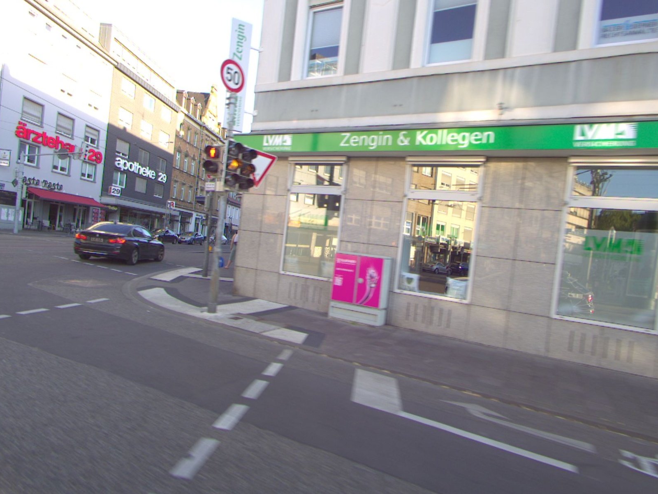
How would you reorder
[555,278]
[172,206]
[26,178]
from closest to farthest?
[555,278] → [26,178] → [172,206]

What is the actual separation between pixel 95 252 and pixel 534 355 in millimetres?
12954

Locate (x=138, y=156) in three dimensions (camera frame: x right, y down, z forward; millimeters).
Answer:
(-20877, -9493, 45444)

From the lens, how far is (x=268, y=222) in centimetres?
961

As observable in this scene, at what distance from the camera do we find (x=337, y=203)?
13.0m

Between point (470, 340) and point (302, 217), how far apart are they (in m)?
4.42

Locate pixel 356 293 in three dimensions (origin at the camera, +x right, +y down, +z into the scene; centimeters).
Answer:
(54, 89, 804)

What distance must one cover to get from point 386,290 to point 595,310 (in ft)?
11.5

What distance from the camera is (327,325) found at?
7628mm

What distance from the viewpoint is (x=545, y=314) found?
6.71 m

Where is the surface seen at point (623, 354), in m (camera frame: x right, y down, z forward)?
(4.59, 1.60, 6.15)

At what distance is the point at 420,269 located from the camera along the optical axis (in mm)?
12713

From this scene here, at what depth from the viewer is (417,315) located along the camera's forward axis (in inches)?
308

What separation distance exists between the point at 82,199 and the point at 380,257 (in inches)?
1474

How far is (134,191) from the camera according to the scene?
1784 inches

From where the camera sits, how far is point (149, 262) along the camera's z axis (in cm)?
1689

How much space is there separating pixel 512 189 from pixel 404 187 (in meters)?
1.99

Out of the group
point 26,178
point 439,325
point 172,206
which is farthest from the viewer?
point 172,206

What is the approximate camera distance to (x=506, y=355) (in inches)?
257

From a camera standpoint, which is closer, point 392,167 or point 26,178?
point 392,167

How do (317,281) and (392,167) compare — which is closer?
(392,167)

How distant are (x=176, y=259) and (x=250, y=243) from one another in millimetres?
12051

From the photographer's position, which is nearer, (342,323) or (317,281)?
(342,323)
